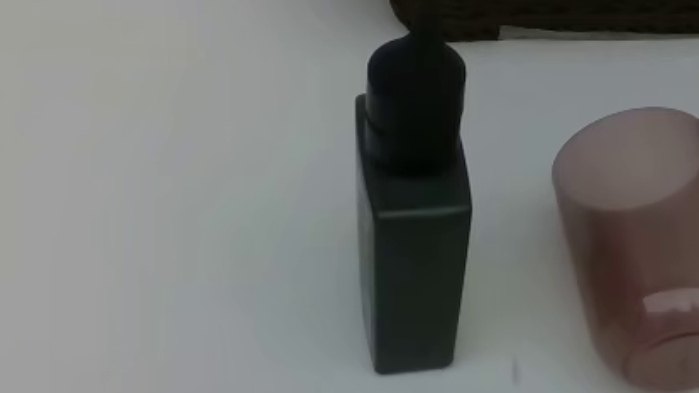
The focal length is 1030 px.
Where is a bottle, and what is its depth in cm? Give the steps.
Position in the image: (412, 168)
Edge pixels: (360, 204), (471, 201)
Size in the image = sqrt((471 - 360)**2 + (204 - 201)**2) = 111 px
Physical size ~ 3.6 cm
Depth = focal length * physical size / size in the image = 1030 * 3.6 / 111 = 33.4 cm
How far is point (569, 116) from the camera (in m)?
0.51
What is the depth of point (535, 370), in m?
0.42
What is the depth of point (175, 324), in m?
0.43
